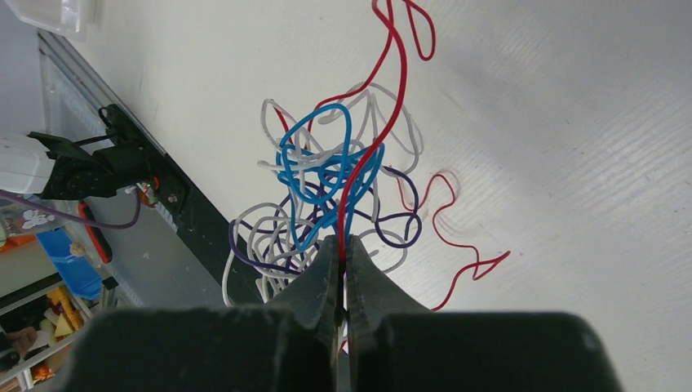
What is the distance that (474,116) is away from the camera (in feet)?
0.886

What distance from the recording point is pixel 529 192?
269 mm

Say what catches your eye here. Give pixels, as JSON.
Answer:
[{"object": "red cable", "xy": [401, 91]}]

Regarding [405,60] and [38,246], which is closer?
[405,60]

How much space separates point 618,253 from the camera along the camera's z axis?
25.1 centimetres

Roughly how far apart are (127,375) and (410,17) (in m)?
0.293

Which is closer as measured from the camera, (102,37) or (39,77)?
(102,37)

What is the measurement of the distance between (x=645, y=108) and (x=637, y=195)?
0.188ft

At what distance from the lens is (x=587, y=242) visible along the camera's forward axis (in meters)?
0.259

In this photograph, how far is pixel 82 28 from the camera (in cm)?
47.5

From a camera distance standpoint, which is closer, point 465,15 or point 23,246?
point 465,15

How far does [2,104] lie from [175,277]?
45.5 cm

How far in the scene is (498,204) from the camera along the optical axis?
285 millimetres

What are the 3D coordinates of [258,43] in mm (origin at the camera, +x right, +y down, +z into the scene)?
(-90, -158, 356)

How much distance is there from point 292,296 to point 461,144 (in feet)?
0.772

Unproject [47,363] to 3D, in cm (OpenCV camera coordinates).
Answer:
(-190.1, 104.2, 222.1)

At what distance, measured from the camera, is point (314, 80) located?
1.102 ft

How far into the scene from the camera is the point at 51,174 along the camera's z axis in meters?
0.446
